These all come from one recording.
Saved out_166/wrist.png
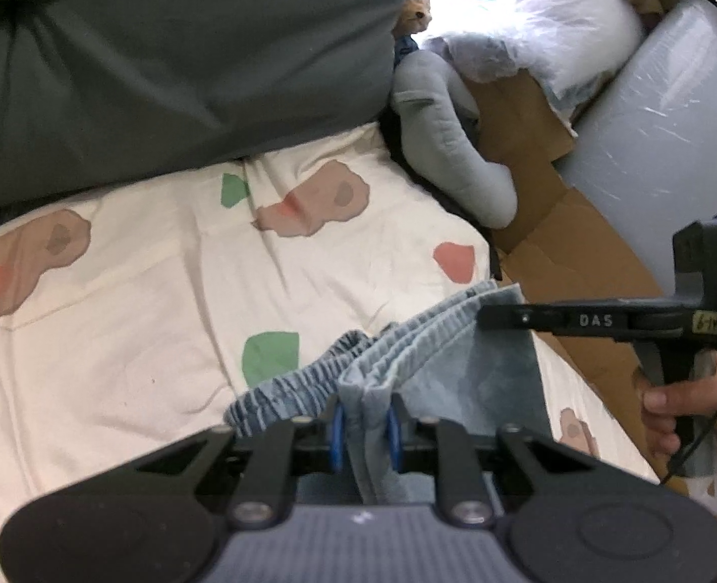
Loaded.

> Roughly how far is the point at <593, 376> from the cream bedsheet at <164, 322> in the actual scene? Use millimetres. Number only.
701
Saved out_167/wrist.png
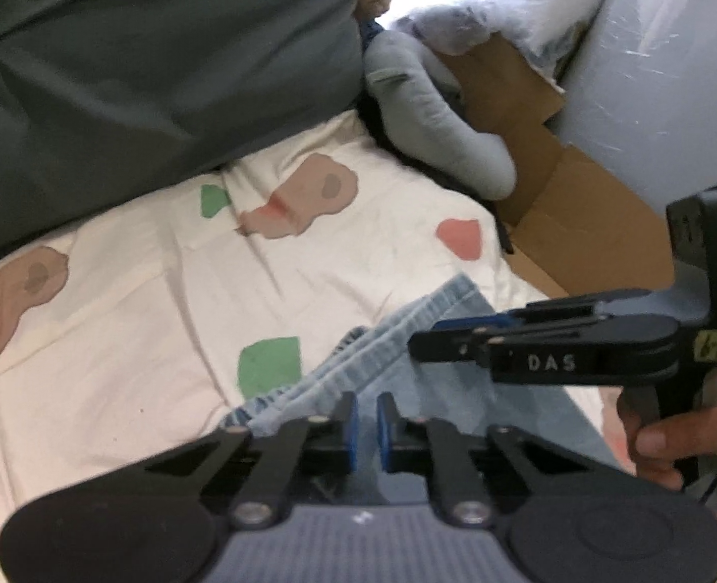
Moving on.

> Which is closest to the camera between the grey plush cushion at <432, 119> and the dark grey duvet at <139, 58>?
dark grey duvet
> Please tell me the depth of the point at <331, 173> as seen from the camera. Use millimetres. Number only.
396
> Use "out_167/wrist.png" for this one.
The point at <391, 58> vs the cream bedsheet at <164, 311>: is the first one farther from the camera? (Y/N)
Y
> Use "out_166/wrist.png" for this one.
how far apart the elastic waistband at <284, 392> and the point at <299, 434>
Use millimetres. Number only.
88
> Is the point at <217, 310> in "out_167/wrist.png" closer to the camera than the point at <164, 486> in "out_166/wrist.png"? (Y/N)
N
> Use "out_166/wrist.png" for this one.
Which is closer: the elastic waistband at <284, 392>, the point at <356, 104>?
elastic waistband at <284, 392>
